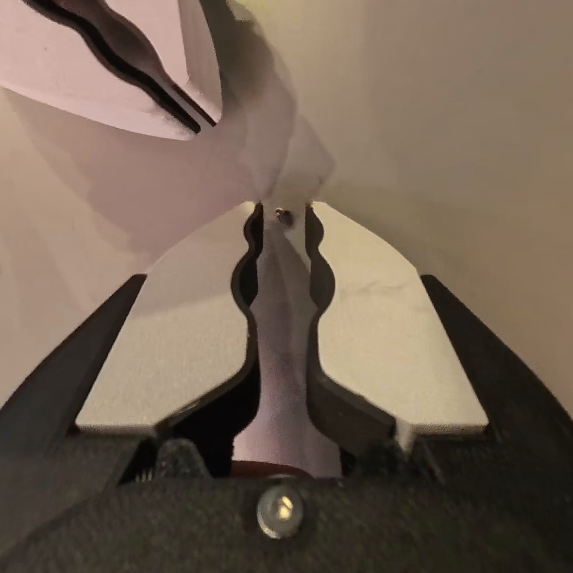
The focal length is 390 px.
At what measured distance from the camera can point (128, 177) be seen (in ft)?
0.515

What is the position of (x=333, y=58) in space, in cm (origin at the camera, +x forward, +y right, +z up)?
(13.5, 1.7, 8.5)

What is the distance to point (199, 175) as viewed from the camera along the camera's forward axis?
15.1cm

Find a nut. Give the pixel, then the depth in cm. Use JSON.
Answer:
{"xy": [283, 215], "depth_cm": 14.6}

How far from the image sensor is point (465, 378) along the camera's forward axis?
73mm

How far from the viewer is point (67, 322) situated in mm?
171

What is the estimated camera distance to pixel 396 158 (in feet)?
0.447

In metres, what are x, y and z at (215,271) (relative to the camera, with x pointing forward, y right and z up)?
(0.095, -0.017, 0.005)

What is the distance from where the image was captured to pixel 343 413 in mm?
72

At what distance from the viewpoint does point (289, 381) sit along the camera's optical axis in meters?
0.156

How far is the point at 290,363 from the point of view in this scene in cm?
15.5

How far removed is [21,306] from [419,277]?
0.558 ft
